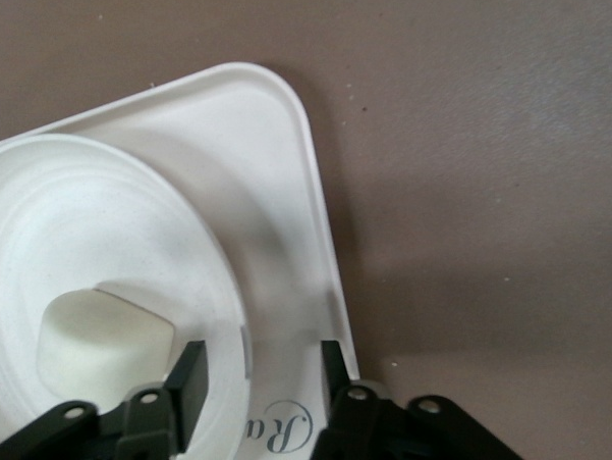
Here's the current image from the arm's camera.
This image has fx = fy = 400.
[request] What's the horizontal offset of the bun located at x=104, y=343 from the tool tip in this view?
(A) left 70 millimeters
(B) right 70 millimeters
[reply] A
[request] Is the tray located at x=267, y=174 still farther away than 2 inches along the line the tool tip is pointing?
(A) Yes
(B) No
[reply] B
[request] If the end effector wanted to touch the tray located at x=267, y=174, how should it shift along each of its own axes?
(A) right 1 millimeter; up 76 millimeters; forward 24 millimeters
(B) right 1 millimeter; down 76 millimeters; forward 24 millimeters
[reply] A
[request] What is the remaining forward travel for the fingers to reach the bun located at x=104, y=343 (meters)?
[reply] 0.009 meters.
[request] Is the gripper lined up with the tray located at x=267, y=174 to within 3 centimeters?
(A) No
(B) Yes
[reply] A
